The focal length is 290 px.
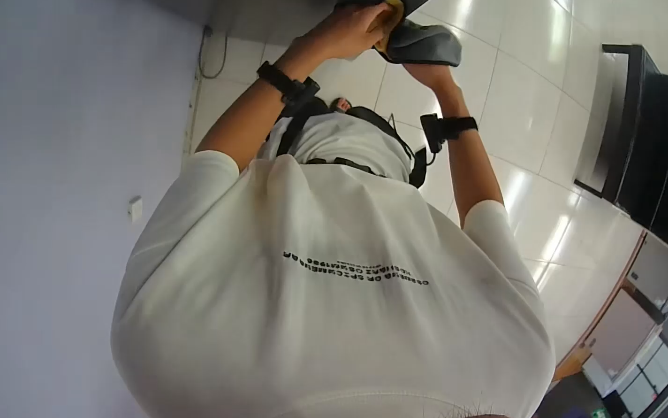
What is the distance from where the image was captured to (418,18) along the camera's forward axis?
1.369 metres

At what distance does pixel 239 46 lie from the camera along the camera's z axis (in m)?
1.225

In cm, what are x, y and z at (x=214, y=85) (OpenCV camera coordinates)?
(-62.3, -64.3, 131.3)

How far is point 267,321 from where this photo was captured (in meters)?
0.187

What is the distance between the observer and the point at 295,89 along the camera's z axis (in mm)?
364

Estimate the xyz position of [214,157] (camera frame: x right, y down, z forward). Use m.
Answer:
(-0.148, -0.063, 0.332)

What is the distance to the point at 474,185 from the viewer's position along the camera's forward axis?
415mm

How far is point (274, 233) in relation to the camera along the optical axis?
29.2 centimetres

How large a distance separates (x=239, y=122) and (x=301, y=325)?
275mm

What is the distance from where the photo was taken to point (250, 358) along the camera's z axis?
160 mm

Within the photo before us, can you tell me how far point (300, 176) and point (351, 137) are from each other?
12.8 centimetres

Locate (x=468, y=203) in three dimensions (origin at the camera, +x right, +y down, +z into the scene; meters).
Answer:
(0.215, -0.007, 0.425)

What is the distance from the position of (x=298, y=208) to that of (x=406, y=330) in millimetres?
168

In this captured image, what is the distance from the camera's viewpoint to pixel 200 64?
1.224 metres

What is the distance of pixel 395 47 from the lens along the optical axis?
0.407 metres

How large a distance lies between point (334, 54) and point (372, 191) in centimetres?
19.9

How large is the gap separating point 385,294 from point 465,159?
0.293 m

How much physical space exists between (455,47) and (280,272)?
1.629 ft
